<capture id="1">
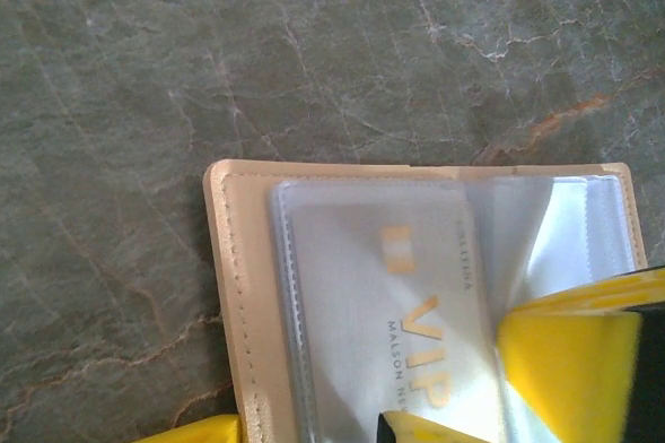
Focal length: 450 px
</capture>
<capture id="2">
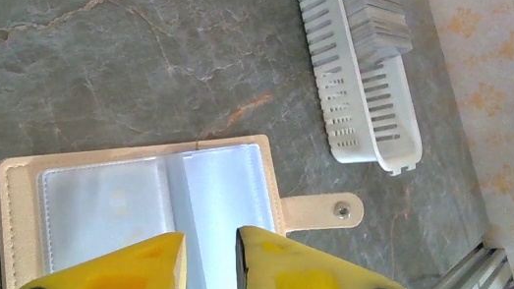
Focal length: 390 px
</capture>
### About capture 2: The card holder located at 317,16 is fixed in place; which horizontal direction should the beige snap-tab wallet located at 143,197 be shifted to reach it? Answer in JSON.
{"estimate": "right"}

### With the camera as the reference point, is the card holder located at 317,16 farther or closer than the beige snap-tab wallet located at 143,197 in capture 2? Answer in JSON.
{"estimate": "farther"}

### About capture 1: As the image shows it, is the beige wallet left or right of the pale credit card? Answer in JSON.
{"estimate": "left"}

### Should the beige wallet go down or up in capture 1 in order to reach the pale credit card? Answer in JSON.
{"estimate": "down"}

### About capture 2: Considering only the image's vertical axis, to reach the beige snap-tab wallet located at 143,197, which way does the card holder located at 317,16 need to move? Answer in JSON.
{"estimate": "down"}

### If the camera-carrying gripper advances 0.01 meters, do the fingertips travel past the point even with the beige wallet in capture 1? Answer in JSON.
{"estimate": false}

